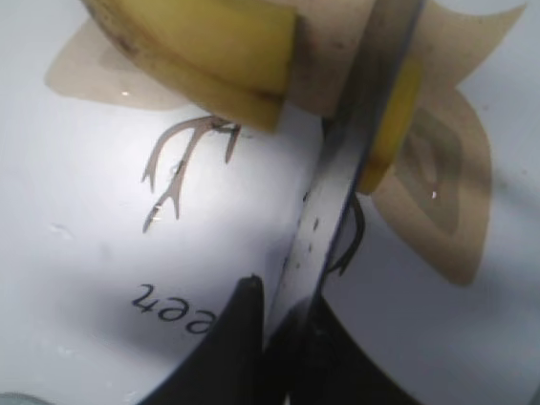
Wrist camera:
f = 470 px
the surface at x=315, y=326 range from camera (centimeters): 9.3
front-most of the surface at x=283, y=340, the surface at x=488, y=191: surface at x=283, y=340
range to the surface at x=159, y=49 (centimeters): 10.9
